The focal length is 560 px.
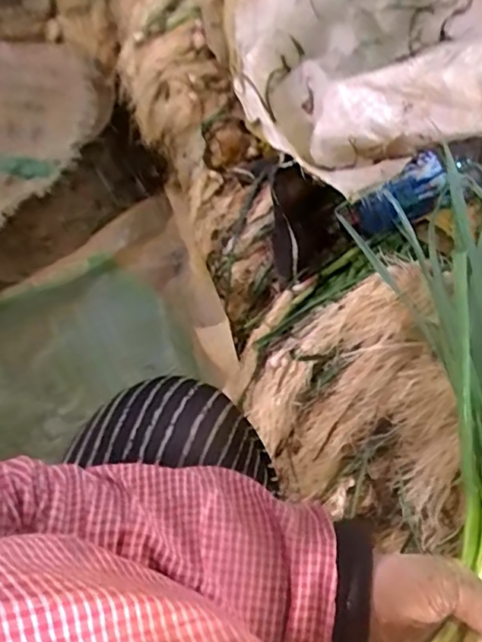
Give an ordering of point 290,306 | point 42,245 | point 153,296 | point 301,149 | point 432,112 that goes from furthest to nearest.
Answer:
point 42,245 → point 153,296 → point 301,149 → point 290,306 → point 432,112

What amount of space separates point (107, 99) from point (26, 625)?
4.696 ft

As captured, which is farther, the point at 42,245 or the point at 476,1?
the point at 42,245

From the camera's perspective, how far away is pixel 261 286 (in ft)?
2.688

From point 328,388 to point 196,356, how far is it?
15.12 inches

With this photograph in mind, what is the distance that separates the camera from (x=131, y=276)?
116.9 cm

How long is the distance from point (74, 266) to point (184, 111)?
0.377 meters

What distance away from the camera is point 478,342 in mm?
393

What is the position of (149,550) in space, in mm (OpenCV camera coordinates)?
(-51, 129, 320)

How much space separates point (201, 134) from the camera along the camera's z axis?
3.357 feet

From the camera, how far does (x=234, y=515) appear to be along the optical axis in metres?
0.359

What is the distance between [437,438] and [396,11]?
61.7 cm

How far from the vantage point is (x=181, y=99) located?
103.4cm

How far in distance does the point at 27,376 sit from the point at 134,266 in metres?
0.316

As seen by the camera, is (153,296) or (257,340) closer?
(257,340)

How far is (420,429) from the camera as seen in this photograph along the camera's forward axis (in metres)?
0.522

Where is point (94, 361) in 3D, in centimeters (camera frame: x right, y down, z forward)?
(-26.7, 7.6, 107.5)

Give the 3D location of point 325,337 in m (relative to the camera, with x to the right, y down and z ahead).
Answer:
(0.098, 0.020, 0.638)

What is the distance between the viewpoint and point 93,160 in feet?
4.426

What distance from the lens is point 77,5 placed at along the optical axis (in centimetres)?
152.8

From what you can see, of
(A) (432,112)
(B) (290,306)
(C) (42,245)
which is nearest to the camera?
(A) (432,112)

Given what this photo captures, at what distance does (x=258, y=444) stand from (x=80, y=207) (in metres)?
1.025
